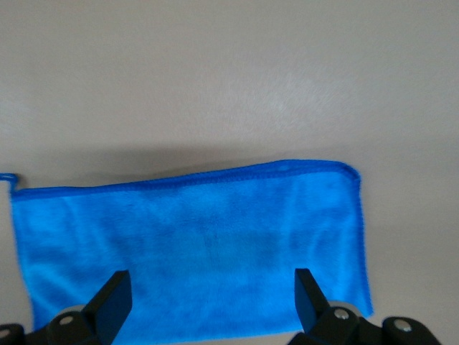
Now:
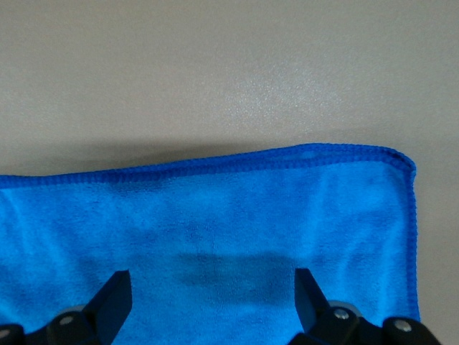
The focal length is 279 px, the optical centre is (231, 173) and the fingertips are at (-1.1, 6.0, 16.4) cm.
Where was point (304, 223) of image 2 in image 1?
[282, 218]
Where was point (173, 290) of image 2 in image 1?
[187, 269]
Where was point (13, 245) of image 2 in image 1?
[70, 237]
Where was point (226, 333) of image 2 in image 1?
[227, 300]
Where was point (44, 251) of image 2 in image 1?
[93, 241]
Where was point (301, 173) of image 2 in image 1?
[279, 181]
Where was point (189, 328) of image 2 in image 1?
[199, 297]
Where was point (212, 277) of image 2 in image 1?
[216, 258]
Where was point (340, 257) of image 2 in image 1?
[309, 242]
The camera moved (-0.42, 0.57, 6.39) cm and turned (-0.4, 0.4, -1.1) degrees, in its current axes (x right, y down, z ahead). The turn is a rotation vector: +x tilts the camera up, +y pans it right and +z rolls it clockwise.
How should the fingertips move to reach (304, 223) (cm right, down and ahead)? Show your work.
Same point in image 1: (282, 218)
Lens distortion: small
Without the rotation = (282, 218) rotated by (0.4, -0.4, 1.1) degrees = (279, 217)
Parallax in x = 279 - 304 = -25 px
Pixels from centre = 279 - 231 = 48 px
Depth = (focal length * move right - pixels from centre * move ahead) / parallax = (279 * (-0.42) - 48 * 6.39) / (-25) = (-117.18 - 306.72) / (-25) = -423.9 / (-25) = 17.0 cm
Right of the camera = (x - centre x) * depth / focal length = (304 - 231) * 17.0 / 279 = 4.4 cm
Down from the camera = (y - centre y) * depth / focal length = (223 - 173) * 17.0 / 279 = 3.0 cm
Offset = (right, down, depth) - fingertips = (4.4, 3.0, 17.0) - (-1.1, 6.0, 16.4) = (5.5, -3.0, 0.6) cm
Between the fingers? no
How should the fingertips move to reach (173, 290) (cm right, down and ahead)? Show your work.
Same point in image 1: (187, 269)
Lens distortion: small
Without the rotation = (187, 269) rotated by (0.4, -0.4, 1.1) degrees = (183, 266)
Parallax in y = 266 - 290 = -24 px
Pixels from centre = 266 - 173 = 93 px
Depth = (focal length * move down - pixels from centre * move ahead) / parallax = (279 * 0.57 - 93 * 6.39) / (-24) = (159.03 - 594.27) / (-24) = -435.24 / (-24) = 18.1 cm
Right of the camera = (x - centre x) * depth / focal length = (173 - 231) * 18.1 / 279 = -3.8 cm
Down from the camera = (y - centre y) * depth / focal length = (290 - 173) * 18.1 / 279 = 7.6 cm
Offset = (right, down, depth) - fingertips = (-3.8, 7.6, 18.1) - (-1.1, 6.0, 16.4) = (-2.7, 1.6, 1.7) cm
Between the fingers? no
